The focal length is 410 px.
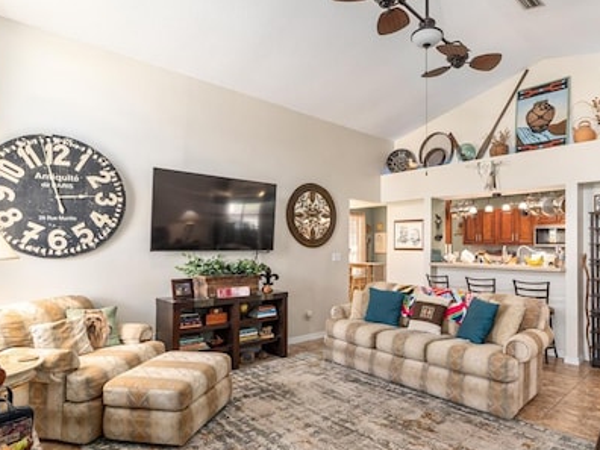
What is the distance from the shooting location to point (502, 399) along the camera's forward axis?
2873 millimetres

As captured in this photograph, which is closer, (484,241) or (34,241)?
(34,241)

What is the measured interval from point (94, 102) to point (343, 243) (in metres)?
3.47

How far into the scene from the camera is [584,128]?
171 inches

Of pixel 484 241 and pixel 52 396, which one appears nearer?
pixel 52 396

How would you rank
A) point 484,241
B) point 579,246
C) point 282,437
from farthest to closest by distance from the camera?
point 484,241 > point 579,246 > point 282,437

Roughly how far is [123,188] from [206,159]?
958 mm

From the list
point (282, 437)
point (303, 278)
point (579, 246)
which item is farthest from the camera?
point (303, 278)

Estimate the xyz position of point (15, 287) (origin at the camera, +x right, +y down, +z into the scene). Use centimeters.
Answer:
(-232, 53, 362)

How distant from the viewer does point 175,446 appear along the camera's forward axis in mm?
2656

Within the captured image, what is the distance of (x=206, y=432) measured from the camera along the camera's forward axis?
284cm

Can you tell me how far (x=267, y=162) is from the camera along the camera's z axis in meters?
5.23

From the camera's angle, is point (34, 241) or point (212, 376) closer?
point (212, 376)

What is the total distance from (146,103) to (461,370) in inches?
154

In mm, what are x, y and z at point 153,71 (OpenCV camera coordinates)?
(-1453, -1547, 4411)

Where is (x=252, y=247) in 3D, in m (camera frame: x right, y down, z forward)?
(-0.54, 0.29, 4.97)

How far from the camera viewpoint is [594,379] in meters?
3.72

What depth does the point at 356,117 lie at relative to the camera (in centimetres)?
583

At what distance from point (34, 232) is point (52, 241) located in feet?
0.48

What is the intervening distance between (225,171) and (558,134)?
4.06 m

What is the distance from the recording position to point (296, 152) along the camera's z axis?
551 centimetres

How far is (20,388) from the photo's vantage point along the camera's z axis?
281 cm

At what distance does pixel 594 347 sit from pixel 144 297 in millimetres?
4962
